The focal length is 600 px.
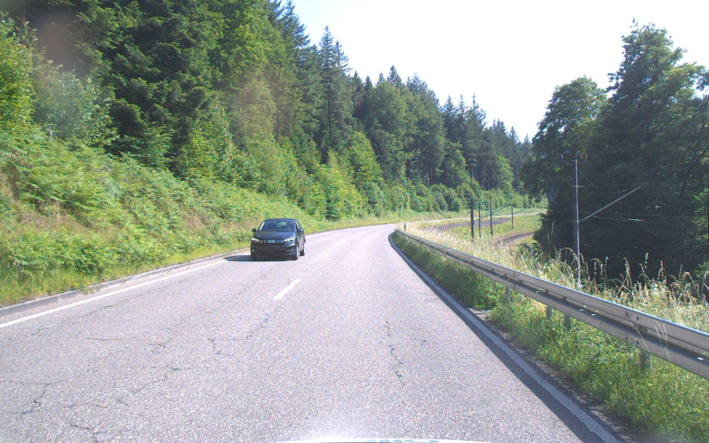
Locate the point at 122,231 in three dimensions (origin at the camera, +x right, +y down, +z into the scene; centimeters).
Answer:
(-661, 36, 1660)

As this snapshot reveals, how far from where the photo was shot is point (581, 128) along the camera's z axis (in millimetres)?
75212

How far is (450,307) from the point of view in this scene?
10844 mm

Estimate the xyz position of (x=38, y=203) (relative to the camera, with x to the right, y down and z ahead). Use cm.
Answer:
(-752, -33, 1393)

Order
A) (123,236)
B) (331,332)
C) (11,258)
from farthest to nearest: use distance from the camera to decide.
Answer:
1. (123,236)
2. (11,258)
3. (331,332)

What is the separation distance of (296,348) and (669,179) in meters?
58.0

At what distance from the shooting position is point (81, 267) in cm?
1227

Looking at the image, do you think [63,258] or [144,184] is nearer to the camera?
[63,258]

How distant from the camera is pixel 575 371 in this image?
5965 mm

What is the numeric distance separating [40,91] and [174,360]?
14.8 m

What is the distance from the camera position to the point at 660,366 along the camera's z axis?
5042 mm

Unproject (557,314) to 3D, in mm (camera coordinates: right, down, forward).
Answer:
(2560, 1197, 7734)

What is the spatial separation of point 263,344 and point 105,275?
7.20 metres

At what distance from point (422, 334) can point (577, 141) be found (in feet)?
239

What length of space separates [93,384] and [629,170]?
5553 cm

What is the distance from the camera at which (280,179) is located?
188 feet

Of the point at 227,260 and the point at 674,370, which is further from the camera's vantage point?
the point at 227,260

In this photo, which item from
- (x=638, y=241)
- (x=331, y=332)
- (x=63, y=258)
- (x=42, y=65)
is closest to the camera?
(x=331, y=332)

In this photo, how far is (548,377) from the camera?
6.04 m

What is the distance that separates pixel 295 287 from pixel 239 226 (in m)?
19.6

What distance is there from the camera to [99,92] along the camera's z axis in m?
24.9

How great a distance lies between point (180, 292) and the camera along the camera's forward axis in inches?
497

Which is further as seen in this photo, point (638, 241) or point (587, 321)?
point (638, 241)
